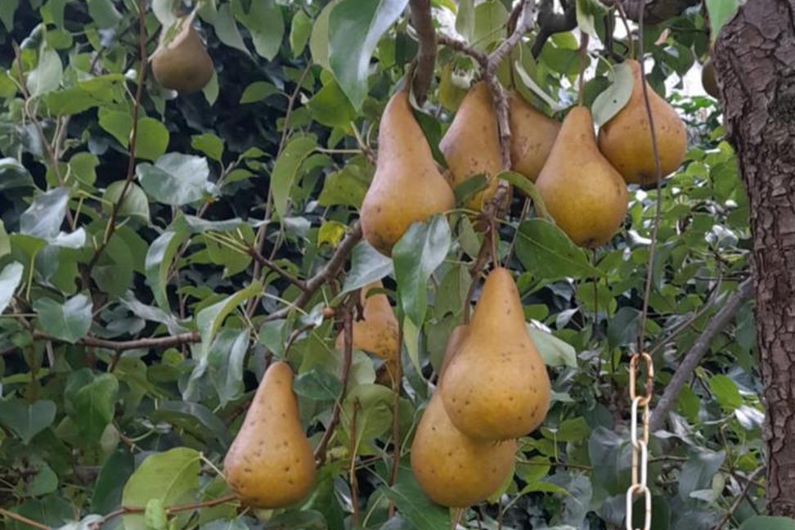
lens-to-yellow pear at column 496, row 368 distance: 89.8 centimeters
farther from lens, the surface at column 456, row 457 or the surface at column 779, row 237: the surface at column 779, row 237
depth reading for the surface at column 770, row 130: 138.2 centimeters
sensor-to-surface at column 523, row 380 distance: 89.9 centimeters
distance from the yellow pear at column 496, row 368 to the surface at column 523, row 380: 1.9 centimeters
range the surface at column 456, row 457 to the surface at column 770, row 130: 60.8 centimeters
